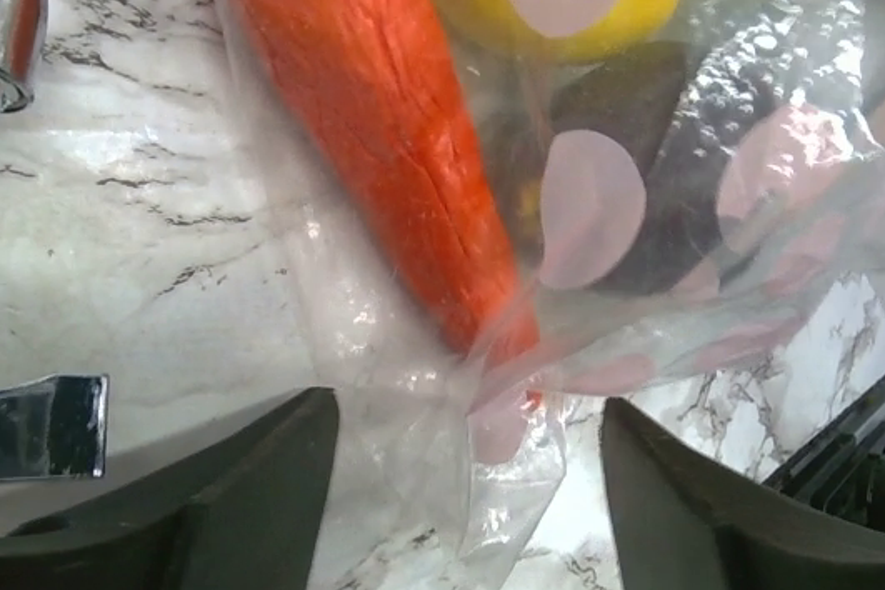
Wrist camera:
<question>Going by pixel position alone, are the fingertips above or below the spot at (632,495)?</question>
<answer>above</answer>
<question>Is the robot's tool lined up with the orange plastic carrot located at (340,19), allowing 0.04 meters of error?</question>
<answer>no</answer>
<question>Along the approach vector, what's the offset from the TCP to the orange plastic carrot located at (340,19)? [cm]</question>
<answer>4.0 centimeters</answer>
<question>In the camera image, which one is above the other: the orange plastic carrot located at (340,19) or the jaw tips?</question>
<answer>the orange plastic carrot located at (340,19)</answer>
